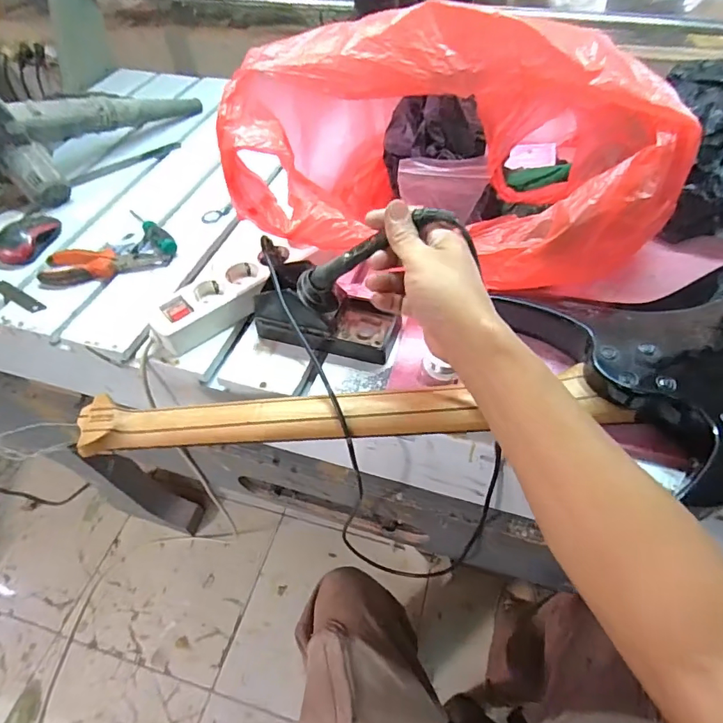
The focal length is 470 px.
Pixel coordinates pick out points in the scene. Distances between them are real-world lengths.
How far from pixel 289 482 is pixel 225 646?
672 millimetres

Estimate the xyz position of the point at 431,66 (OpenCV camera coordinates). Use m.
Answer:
(0.066, -0.277, 0.449)

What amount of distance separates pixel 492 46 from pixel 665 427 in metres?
0.371

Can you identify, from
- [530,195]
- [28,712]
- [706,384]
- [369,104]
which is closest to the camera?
[706,384]

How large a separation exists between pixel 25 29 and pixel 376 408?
62.46 inches

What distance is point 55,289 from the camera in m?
0.612

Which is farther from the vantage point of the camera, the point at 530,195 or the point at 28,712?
the point at 28,712

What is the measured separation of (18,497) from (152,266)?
1055 mm

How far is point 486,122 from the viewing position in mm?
509

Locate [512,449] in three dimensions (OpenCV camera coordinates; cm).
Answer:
(10.6, 6.2, 32.7)

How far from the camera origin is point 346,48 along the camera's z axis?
1.459ft

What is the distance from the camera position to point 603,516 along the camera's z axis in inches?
11.03

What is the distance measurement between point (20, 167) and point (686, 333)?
2.811ft

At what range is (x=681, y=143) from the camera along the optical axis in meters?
0.427

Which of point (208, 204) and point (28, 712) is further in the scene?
point (28, 712)

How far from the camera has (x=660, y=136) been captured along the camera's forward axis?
1.402ft

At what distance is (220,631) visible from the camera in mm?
1067

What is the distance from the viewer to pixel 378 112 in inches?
25.22

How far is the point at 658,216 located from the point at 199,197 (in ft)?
1.966

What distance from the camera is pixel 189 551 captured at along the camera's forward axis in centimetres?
119.1

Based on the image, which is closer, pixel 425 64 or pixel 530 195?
pixel 425 64

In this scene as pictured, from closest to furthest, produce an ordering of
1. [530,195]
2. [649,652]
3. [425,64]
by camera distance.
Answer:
[649,652]
[425,64]
[530,195]

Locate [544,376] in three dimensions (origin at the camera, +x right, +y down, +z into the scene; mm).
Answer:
(122, 10, 311)
